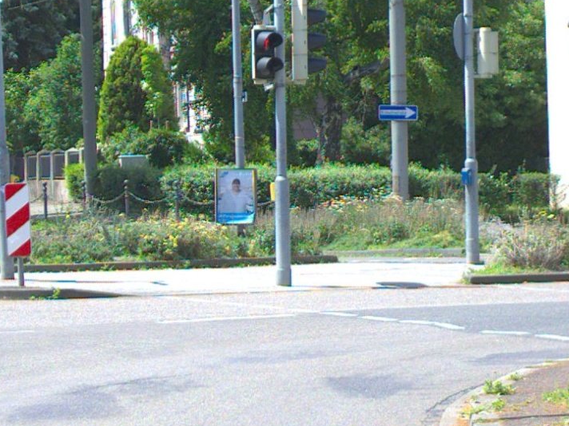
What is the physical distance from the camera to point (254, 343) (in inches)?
815

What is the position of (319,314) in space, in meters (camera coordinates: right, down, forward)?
(0.31, 0.90, 24.36)

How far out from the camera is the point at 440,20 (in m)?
58.9

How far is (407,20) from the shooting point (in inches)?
2384

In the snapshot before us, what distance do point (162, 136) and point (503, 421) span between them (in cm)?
5928

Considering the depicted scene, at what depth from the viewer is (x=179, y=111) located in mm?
78475

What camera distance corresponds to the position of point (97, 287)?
2795cm

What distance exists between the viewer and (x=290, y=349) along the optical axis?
20.4 metres

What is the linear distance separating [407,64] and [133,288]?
33475mm

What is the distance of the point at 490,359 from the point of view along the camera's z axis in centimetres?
1916

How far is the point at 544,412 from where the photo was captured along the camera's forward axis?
14566mm

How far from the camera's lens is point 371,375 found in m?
18.0

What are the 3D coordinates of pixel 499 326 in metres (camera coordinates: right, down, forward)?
(1.77, 0.93, 22.50)

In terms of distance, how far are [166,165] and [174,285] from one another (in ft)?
113

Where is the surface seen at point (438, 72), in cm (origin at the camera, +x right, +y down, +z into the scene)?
(331, -301, 5895)
